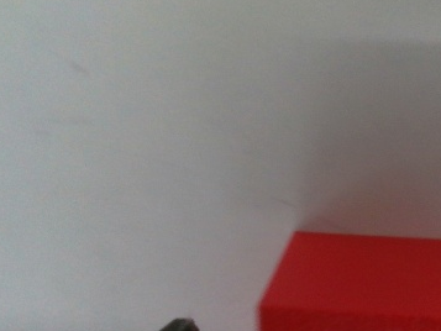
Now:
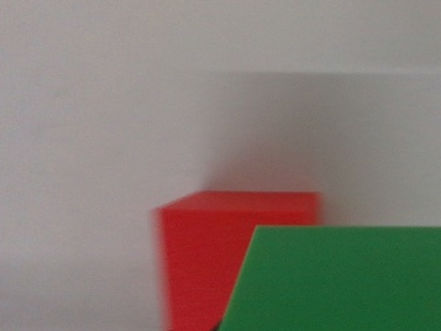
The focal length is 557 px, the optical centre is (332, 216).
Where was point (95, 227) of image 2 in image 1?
[138, 280]
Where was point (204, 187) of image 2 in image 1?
[302, 226]
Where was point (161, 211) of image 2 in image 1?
[274, 312]
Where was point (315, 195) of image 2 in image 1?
out of view
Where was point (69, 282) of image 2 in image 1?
out of view
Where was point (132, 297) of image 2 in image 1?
out of view
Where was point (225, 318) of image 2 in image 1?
on the gripper
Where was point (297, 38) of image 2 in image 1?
out of view
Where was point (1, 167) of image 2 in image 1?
out of view
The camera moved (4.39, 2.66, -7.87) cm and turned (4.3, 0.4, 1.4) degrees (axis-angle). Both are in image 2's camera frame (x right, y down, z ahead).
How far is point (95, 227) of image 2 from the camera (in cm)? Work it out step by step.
In image 1: (138, 280)
Lens distortion: small
Without the rotation = (138, 280) rotated by (-4.3, -0.4, -1.4) degrees = (133, 328)
Shift in y = 328 - 227 = 101 px
Pixels from centre = 328 - 216 = 112 px
Depth = (focal length * move down - pixels from centre * move ahead) / shift = (557 * 2.66 - 112 * (-7.87)) / 101 = (1481.62 - (-881.44)) / 101 = 2363.06 / 101 = 23.4 cm
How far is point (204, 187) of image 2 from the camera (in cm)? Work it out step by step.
In image 1: (302, 226)
Lens distortion: small
Without the rotation = (302, 226) rotated by (-4.3, -0.4, -1.4) degrees = (299, 269)
Shift in x = 299 - 204 = 95 px
Pixels from centre = 299 - 332 = -33 px
Depth = (focal length * move right - pixels from centre * move ahead) / shift = (557 * 4.39 - (-33) * (-7.87)) / 95 = (2445.23 - 259.71) / 95 = 2185.52 / 95 = 23.0 cm
